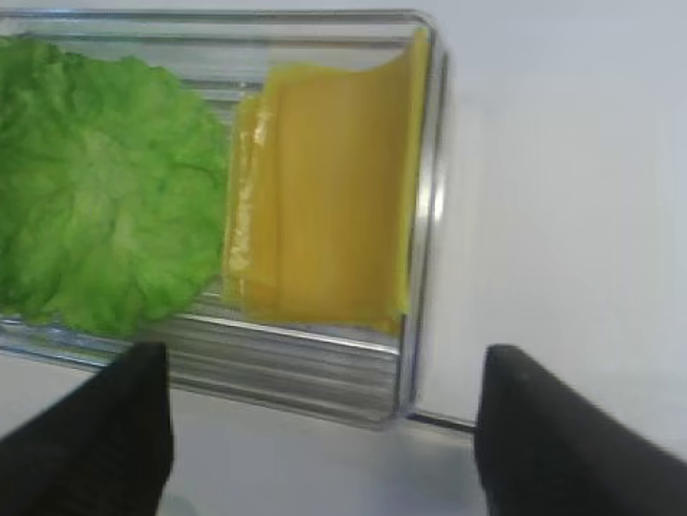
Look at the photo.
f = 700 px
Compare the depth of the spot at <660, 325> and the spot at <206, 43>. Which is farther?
the spot at <206, 43>
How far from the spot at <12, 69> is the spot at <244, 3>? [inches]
4.1 inches
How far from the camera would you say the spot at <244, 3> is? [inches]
12.7 inches
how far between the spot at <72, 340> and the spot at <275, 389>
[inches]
3.5 inches
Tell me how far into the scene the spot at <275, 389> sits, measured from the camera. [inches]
11.9 inches
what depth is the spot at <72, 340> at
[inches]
11.6 inches
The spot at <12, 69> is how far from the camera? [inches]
11.2 inches
